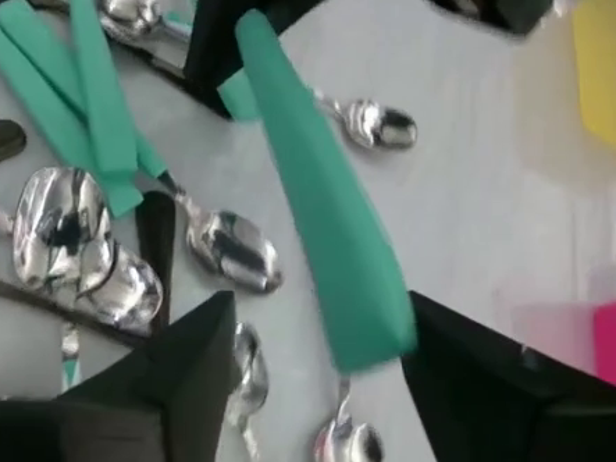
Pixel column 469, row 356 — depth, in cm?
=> 7.5 cm
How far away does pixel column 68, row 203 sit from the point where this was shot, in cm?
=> 18.4 cm
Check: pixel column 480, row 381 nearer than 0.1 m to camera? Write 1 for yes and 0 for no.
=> 1
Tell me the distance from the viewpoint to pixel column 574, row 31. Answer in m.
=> 0.490 m
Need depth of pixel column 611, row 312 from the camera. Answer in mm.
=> 363 mm
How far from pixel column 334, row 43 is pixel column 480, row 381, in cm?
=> 29.5 cm
